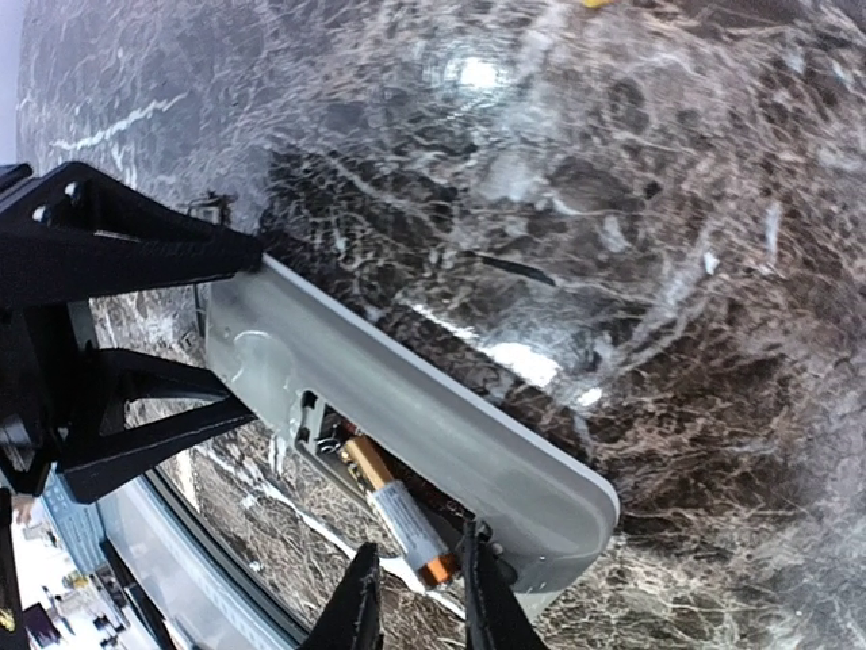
Please report the distance between the lens and the copper-and-black battery at pixel [430, 561]. Measure in m. No need to be exact. 0.10
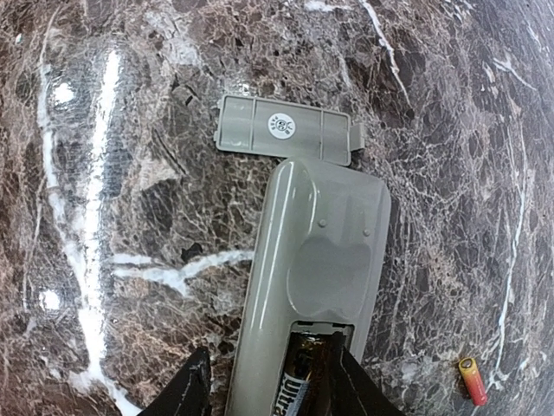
Please report the distance between the lens and the small red cylindrical battery at pixel [468, 366]. Measure in m. No need to be exact. 0.12
